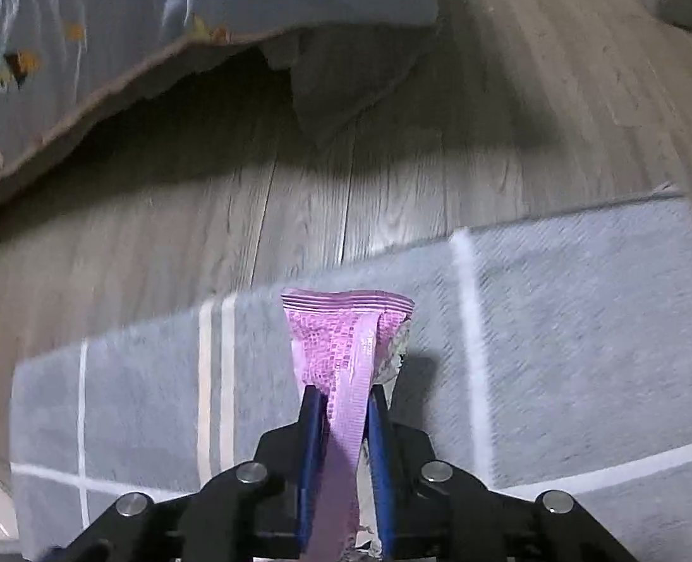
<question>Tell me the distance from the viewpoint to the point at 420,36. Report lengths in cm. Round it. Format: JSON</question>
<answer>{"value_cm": 46}</answer>
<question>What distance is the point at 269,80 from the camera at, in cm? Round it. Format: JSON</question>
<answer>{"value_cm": 62}</answer>
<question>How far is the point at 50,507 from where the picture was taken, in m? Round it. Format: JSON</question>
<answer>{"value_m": 0.19}</answer>
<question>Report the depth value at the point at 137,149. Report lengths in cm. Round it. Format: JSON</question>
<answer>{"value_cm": 70}</answer>
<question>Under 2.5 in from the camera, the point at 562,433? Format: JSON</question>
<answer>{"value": false}</answer>
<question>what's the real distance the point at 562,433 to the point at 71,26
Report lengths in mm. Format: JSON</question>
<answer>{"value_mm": 651}</answer>
